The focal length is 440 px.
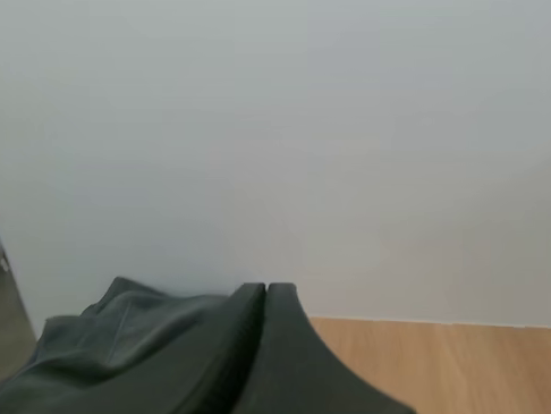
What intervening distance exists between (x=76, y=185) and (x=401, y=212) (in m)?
0.385

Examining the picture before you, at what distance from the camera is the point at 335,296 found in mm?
526

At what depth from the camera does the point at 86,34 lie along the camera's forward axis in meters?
0.462

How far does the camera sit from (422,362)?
16.97 inches

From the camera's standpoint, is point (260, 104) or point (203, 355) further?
point (260, 104)

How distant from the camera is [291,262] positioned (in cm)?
52.0

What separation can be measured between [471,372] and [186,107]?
15.33 inches

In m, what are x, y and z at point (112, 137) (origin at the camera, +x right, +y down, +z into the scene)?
(-0.181, -0.078, 0.509)

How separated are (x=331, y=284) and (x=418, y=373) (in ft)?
0.467

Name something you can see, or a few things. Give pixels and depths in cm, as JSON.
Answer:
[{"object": "rumpled dark-grey towel", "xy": [91, 337], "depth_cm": 51.2}]

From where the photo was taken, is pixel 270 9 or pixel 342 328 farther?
pixel 342 328

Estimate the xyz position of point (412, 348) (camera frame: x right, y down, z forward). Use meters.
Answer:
(0.142, 0.148, 0.451)

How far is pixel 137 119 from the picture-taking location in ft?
1.607

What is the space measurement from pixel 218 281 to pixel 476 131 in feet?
1.142

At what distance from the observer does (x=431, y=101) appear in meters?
0.399

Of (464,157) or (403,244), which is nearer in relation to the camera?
(464,157)

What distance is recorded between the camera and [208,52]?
1.430ft

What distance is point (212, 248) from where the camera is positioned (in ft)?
1.775
